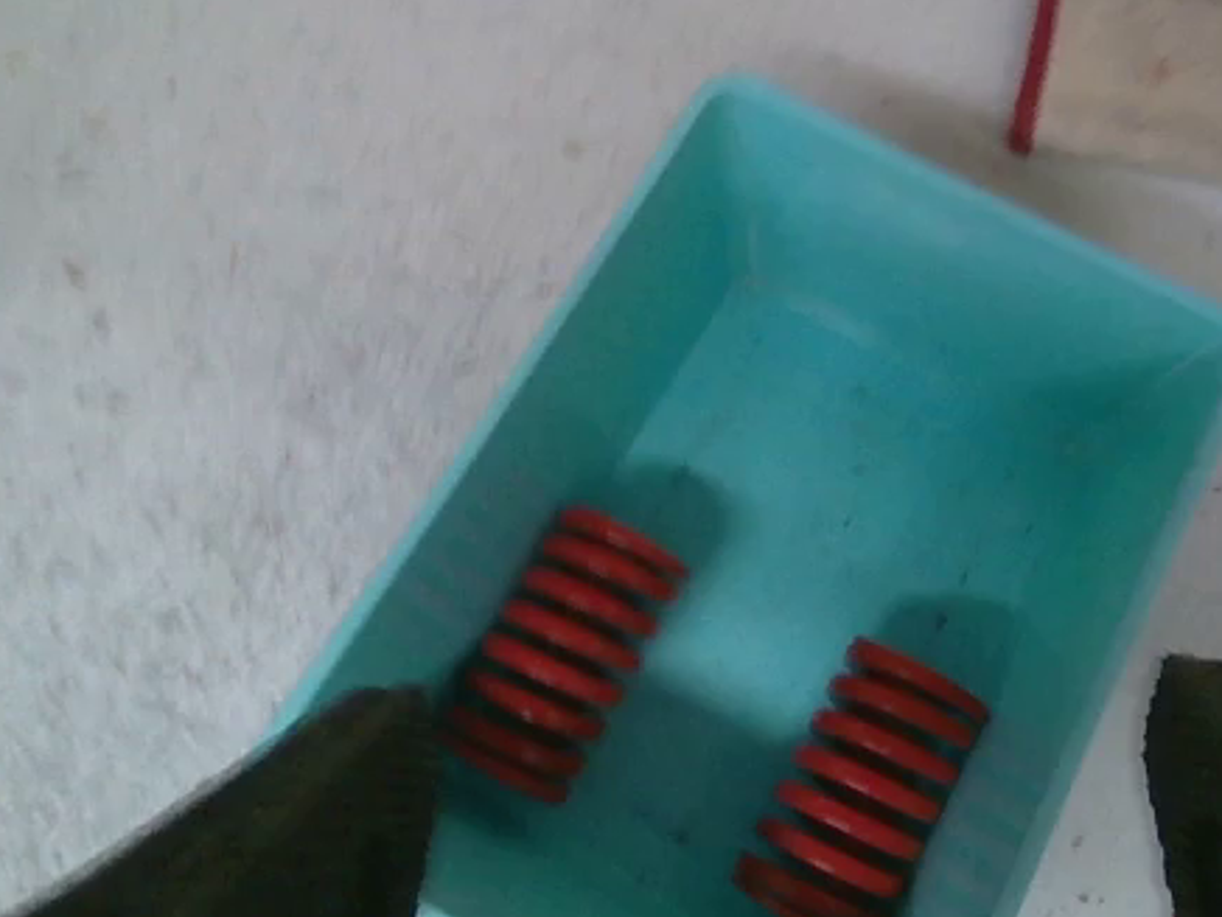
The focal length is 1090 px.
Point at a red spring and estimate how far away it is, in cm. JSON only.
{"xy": [884, 758], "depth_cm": 20.3}
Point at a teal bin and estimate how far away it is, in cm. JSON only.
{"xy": [909, 416], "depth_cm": 24.8}
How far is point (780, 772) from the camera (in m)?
0.222
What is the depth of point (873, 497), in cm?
24.2
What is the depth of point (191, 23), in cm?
28.2
